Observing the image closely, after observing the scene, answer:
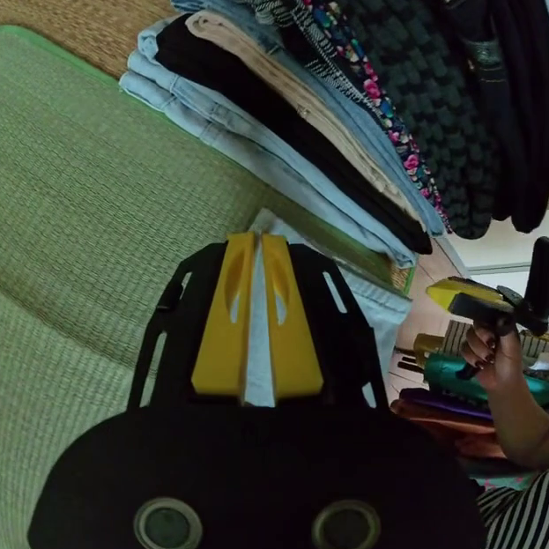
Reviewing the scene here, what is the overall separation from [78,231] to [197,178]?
12.9cm

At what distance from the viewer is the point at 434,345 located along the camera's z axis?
109.2 centimetres

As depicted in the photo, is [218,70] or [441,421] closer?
[218,70]

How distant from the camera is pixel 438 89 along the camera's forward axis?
0.145 metres

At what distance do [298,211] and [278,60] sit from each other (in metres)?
0.170

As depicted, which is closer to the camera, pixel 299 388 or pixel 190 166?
pixel 299 388

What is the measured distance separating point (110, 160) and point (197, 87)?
0.115 m

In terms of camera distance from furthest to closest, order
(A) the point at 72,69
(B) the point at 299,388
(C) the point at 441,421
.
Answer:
(C) the point at 441,421 → (A) the point at 72,69 → (B) the point at 299,388

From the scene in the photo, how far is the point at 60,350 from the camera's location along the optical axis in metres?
0.169

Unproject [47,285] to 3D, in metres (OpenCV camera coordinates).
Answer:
(-0.202, 0.017, 0.165)

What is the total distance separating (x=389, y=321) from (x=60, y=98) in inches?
19.81

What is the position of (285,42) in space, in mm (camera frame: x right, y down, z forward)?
(12, -172, 135)

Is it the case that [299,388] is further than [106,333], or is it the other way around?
[106,333]

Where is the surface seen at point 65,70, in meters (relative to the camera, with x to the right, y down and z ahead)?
(-0.237, -0.224, 0.153)

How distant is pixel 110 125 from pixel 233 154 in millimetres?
138

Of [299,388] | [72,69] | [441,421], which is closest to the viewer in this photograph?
[299,388]

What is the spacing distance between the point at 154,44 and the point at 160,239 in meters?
0.196

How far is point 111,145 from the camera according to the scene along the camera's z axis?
0.625 ft

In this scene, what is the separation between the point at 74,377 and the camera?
17.4 centimetres

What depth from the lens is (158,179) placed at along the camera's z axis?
21.5cm

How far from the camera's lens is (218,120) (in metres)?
0.221

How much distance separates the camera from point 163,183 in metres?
0.218

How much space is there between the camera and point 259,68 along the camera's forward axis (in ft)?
0.563
